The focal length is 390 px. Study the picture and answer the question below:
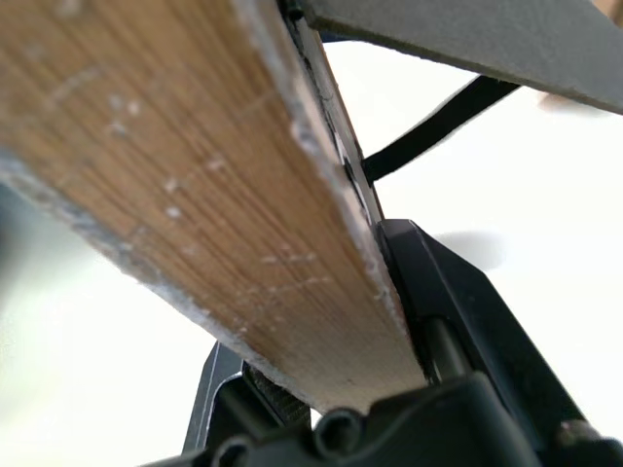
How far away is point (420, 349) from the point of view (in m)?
0.07

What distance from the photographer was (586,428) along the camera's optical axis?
0.199 feet

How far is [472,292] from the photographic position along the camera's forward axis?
6.5 cm

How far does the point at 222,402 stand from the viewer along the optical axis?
0.231 feet

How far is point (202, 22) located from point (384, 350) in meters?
0.06

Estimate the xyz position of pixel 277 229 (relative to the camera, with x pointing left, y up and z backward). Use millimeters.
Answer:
(4, 1, -60)

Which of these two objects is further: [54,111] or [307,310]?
[307,310]

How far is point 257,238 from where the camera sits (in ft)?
0.20

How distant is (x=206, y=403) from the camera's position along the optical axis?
2.79 inches

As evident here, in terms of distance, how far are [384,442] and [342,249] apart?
0.094 ft

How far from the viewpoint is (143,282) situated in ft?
0.21

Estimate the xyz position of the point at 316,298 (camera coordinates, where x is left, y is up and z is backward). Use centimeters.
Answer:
(-0.2, -1.1, -6.6)

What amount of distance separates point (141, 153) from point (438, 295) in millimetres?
51

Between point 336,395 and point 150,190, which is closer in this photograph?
point 150,190

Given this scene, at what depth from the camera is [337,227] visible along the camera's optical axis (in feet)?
0.20

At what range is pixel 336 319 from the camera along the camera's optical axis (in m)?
0.07

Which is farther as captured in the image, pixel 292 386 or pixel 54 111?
pixel 292 386

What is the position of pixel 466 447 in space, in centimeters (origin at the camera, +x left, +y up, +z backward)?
(-2.1, -2.8, -4.9)

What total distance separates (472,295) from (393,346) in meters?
0.02
